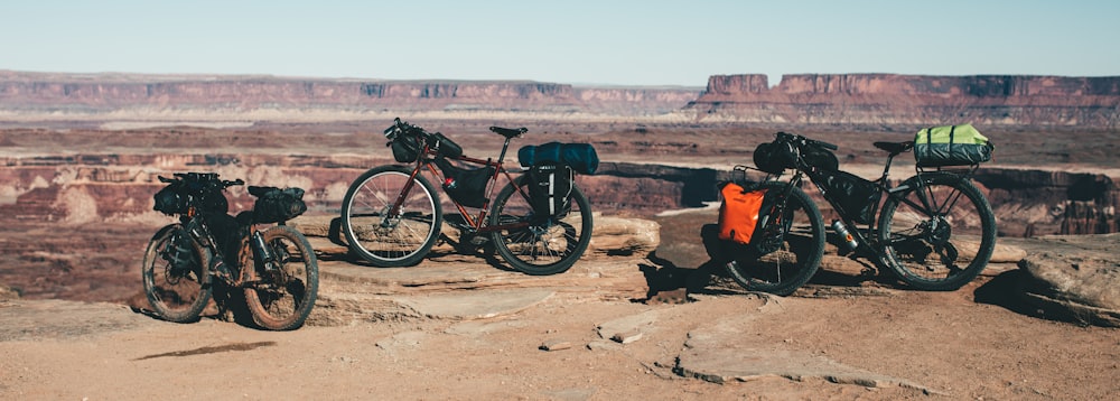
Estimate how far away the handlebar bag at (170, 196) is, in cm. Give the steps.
Edges: (153, 201), (188, 201)
Actual size ≈ 30.4 cm
Size in pixels = 188 - 153 = 35 px
Focal length ≈ 930 px
Distance = focal length · actual size / size in pixels = 930 · 30.4 / 35 = 807.8 cm
